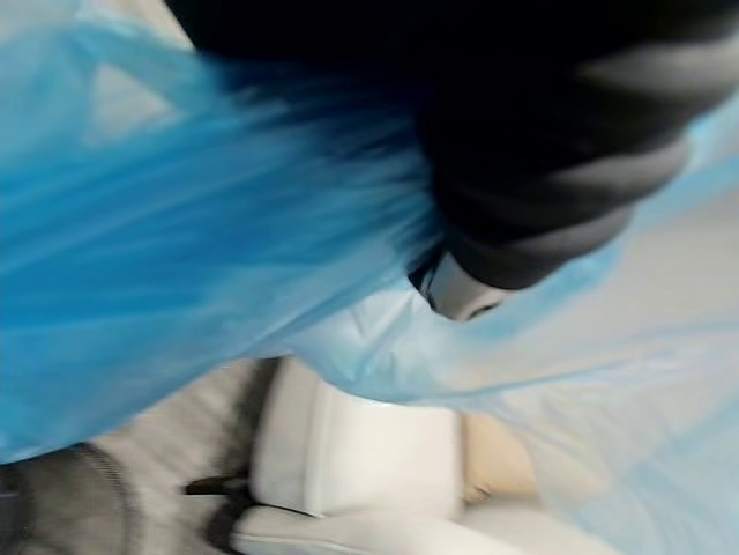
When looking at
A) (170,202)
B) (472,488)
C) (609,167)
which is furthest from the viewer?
(472,488)

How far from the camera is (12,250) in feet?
0.24

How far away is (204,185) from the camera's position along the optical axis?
0.07m

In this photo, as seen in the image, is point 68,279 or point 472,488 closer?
point 68,279

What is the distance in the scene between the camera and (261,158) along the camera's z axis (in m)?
0.07

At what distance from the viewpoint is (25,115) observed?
2.94 inches

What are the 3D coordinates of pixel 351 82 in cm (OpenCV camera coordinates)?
(-0.5, -3.6, 6.2)

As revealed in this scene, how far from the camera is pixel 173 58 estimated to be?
64mm

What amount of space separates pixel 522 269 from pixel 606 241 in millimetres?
15

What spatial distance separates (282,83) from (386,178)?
0.03 metres

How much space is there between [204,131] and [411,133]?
4.0cm

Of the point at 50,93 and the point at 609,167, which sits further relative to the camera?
the point at 50,93

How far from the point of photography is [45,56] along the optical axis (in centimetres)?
7.8

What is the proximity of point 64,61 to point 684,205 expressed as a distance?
199 millimetres

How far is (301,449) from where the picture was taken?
0.58 meters

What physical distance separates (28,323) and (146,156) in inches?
1.93

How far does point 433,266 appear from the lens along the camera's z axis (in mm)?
86

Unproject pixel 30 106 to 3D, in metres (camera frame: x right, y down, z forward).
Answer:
(-0.077, -0.040, 0.075)

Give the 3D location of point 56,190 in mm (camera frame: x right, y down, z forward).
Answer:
(-68, -20, 73)

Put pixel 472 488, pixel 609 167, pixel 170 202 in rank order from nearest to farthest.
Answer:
1. pixel 609 167
2. pixel 170 202
3. pixel 472 488

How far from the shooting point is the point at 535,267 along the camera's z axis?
69 mm

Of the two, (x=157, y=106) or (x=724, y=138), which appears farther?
(x=724, y=138)

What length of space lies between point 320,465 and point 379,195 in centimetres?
58.7
